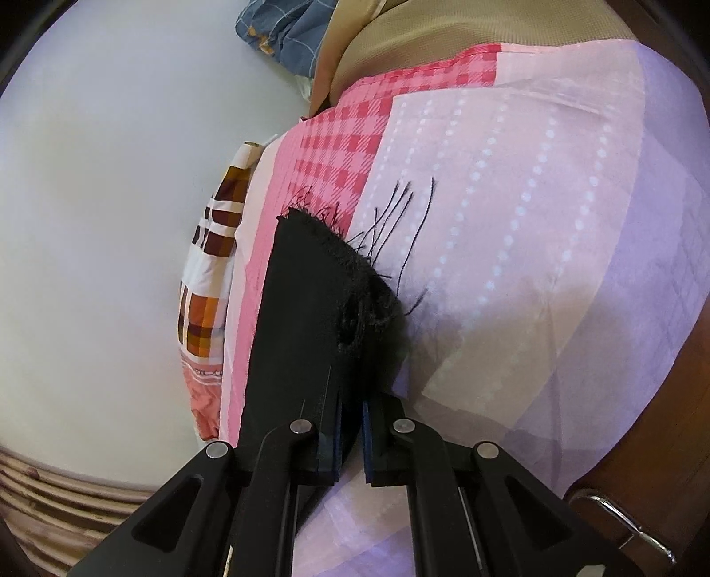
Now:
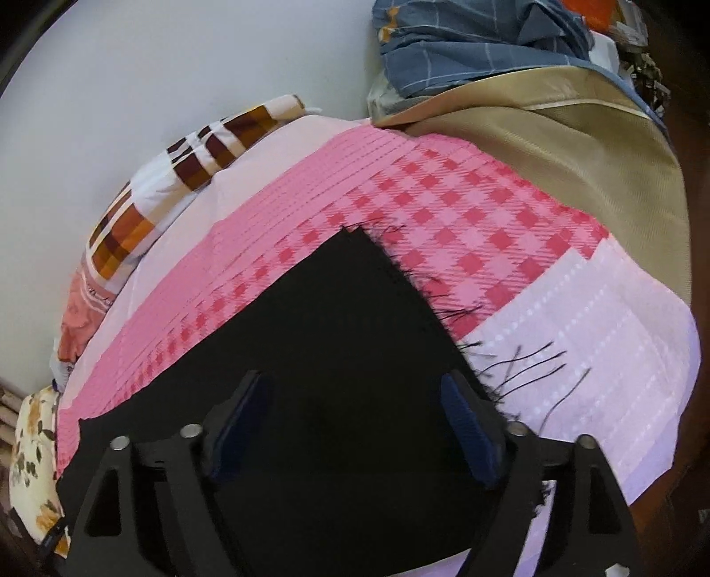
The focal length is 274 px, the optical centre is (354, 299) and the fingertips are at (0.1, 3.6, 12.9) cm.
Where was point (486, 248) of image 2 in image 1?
[347, 158]
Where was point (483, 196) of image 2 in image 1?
[339, 122]
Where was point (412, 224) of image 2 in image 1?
[315, 181]
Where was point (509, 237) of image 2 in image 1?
[357, 135]
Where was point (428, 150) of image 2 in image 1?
[313, 119]
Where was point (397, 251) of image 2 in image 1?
[311, 207]
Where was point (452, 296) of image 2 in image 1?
[337, 211]
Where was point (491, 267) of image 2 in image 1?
[352, 168]
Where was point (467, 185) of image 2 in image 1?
[331, 124]
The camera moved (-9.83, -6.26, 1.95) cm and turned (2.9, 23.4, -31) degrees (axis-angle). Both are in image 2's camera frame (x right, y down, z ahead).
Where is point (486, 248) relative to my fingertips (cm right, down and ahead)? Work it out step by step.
Same point in image 1: (347, 158)
Lens distortion: small
Corrected for the turn = (347, 158) rotated by (-2.9, -23.4, 31) degrees = (310, 156)
Shift in x = 310 - 486 = -176 px
Pixels from centre = 310 - 354 = -44 px
Depth = (focal length * move right - pixels from centre * move ahead) / shift = (274 * (-9.83) - (-44) * 1.95) / (-176) = (-2693.42 - (-85.8)) / (-176) = -2607.62 / (-176) = 14.8 cm
Right of the camera ~ 7.9 cm
Down from the camera ~ -3.1 cm
From the fingertips = (right, down, depth) - fingertips = (7.9, -3.1, 14.8) - (0.1, 3.6, 12.9) = (7.8, -6.7, 1.9) cm
Would the fingertips close on that exact spot? no
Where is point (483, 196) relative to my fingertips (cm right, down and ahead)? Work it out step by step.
Same point in image 1: (339, 122)
Lens distortion: large, but it has little effect on this depth
Corrected for the turn = (339, 122) rotated by (-2.9, -23.4, 31) degrees = (322, 123)
Shift in x = 322 - 483 = -161 px
Pixels from centre = 322 - 354 = -32 px
Depth = (focal length * move right - pixels from centre * move ahead) / shift = (274 * (-9.83) - (-32) * 1.95) / (-161) = (-2693.42 - (-62.4)) / (-161) = -2631.02 / (-161) = 16.3 cm
Right of the camera ~ 8.9 cm
Down from the camera ~ -7.1 cm
From the fingertips = (right, down, depth) - fingertips = (8.9, -7.1, 16.3) - (0.1, 3.6, 12.9) = (8.8, -10.7, 3.4) cm
Would the fingertips close on that exact spot? no
